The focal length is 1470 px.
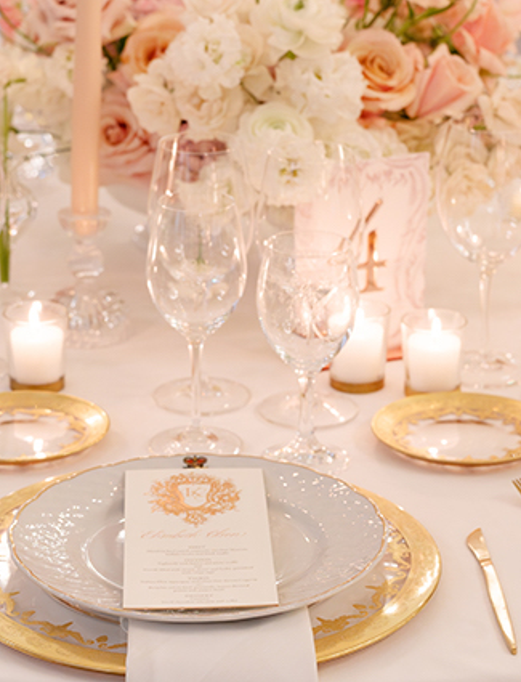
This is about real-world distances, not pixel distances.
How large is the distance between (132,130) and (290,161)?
0.26 metres

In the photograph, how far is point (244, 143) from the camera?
4.88 feet

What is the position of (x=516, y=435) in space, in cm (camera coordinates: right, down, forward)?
(24, 9, 141)

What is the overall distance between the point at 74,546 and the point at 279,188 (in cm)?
48

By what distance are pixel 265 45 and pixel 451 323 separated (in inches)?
13.5

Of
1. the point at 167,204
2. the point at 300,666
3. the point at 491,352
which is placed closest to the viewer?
the point at 300,666

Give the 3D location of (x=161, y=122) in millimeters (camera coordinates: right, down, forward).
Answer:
(-104, -229, 1531)

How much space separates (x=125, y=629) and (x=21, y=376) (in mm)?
467

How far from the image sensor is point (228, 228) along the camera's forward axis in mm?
1340

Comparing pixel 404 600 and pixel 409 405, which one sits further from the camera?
pixel 409 405

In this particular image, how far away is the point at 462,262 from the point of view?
1.85 meters

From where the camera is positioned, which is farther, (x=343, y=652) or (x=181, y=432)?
(x=181, y=432)

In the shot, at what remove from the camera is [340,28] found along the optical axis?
1499mm

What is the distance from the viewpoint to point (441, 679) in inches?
41.7

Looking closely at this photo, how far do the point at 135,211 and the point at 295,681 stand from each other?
926mm

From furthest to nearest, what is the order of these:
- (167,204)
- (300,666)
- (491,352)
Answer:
(491,352), (167,204), (300,666)

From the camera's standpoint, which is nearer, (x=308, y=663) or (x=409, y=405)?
(x=308, y=663)

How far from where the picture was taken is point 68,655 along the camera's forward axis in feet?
3.47

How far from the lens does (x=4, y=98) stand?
1617 millimetres

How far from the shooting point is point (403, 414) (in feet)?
4.71

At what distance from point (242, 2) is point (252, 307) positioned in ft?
1.22

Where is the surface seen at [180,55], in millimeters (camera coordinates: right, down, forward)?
(-80, -287, 1465)

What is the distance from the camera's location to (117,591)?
109 cm
